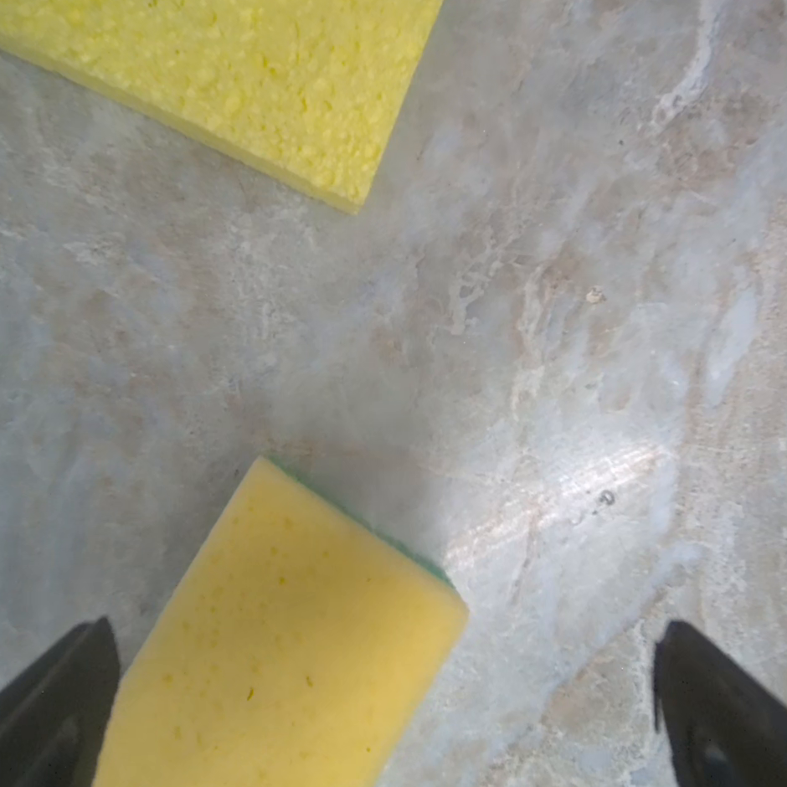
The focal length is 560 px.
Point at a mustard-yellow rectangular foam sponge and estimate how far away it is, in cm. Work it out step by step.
Position in the image: (275, 681)
Edges: (154, 627), (383, 762)
Apparent span = √((383 − 154)² + (762 − 627)²) = 266 px
Real span ≈ 6.9 cm
Distance from the camera = focal length × real span / apparent span = 560 × 6.9 / 266 = 14.5 cm
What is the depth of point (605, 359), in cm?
18.0
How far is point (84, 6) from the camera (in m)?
0.14
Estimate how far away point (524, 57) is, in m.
0.18
